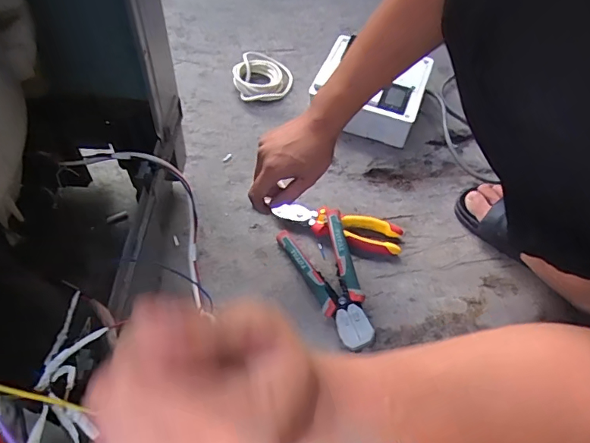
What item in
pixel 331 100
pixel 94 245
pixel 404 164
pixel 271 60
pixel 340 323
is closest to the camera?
pixel 331 100

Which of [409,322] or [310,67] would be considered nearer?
[409,322]

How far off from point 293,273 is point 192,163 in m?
0.268

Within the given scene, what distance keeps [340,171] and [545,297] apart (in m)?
0.369

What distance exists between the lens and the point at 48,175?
553 mm

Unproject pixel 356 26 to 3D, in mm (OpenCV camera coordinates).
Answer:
(144, -456, 1068)

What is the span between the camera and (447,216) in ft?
2.488

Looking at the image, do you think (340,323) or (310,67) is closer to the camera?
(340,323)

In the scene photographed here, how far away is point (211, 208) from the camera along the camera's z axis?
2.393 ft

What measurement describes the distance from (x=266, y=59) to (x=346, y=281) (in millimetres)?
546

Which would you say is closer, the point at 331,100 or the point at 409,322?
the point at 331,100

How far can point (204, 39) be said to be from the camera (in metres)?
1.007

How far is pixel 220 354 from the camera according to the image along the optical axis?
0.162 m

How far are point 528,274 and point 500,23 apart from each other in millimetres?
419

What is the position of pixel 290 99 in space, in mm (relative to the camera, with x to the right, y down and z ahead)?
(-10, -240, 901)

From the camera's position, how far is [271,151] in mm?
564

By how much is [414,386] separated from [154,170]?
0.408 metres

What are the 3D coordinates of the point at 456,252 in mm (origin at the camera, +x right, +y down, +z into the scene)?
(253, 48, 716)

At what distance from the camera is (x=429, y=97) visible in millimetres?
909

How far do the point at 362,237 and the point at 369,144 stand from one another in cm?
21.5

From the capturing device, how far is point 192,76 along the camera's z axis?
0.922m

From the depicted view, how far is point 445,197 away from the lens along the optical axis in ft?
2.567

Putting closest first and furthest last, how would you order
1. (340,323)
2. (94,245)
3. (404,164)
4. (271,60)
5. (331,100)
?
1. (331,100)
2. (340,323)
3. (94,245)
4. (404,164)
5. (271,60)
